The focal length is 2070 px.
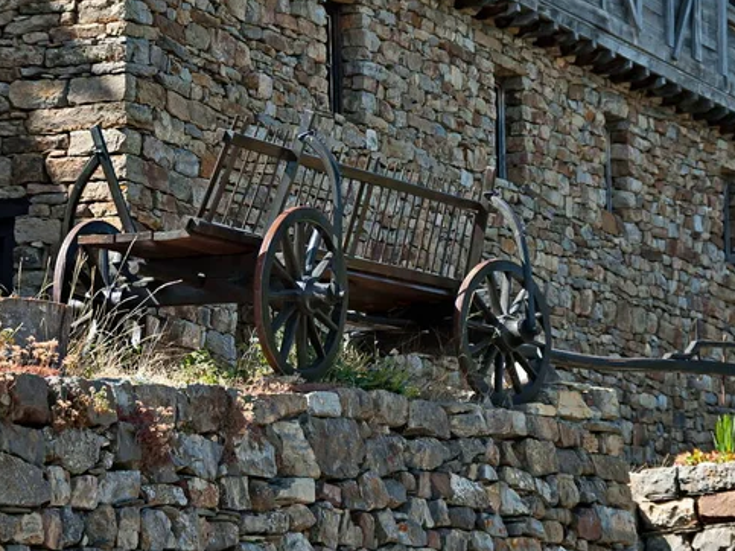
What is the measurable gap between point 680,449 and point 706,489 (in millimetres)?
4862

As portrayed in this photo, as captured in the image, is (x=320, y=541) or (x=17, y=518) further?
(x=320, y=541)

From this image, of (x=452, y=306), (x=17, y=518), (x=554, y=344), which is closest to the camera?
(x=17, y=518)

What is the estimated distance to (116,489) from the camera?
8.80 meters

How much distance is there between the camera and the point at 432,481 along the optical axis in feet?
36.5

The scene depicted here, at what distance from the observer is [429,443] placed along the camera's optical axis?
11158mm

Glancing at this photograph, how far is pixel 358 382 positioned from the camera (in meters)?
11.1

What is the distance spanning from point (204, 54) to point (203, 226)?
3.82 meters

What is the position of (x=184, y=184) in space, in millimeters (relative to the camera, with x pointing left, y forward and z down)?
(1196, 13577, -593)

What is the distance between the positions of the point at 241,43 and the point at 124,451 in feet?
19.3

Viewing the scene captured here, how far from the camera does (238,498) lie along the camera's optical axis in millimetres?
9573

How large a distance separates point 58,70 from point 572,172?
6.25 m

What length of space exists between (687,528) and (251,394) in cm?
523

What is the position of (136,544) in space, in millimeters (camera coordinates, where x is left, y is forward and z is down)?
(987, 8847, 1146)

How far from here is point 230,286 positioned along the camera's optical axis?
35.6 ft

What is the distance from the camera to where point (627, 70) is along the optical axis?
18760mm

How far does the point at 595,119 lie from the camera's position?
1878 centimetres

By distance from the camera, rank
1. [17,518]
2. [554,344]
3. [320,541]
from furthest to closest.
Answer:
1. [554,344]
2. [320,541]
3. [17,518]

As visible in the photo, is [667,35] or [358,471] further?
[667,35]

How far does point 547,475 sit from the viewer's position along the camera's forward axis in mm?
12221

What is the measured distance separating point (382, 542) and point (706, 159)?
1085cm

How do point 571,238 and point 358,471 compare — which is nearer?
point 358,471

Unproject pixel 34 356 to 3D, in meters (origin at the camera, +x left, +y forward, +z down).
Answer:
(1.44, 8.96, 0.35)
